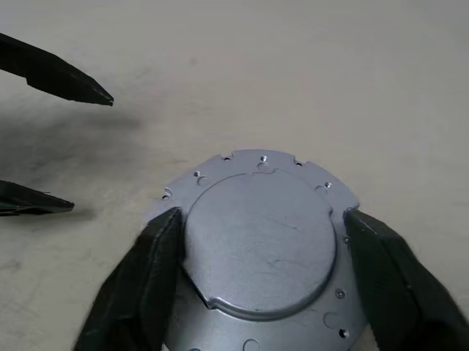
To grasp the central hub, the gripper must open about 5.0 cm.
